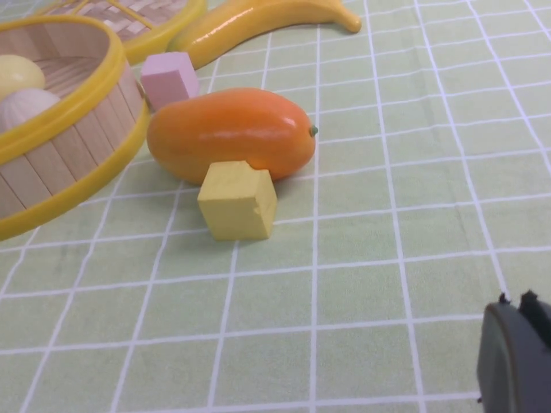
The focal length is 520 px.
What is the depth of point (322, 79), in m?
0.452
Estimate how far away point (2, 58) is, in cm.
43.8
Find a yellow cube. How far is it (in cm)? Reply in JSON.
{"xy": [236, 198], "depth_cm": 30.6}
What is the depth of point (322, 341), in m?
0.268
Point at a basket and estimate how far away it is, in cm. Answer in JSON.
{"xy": [19, 175], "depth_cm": 34.5}
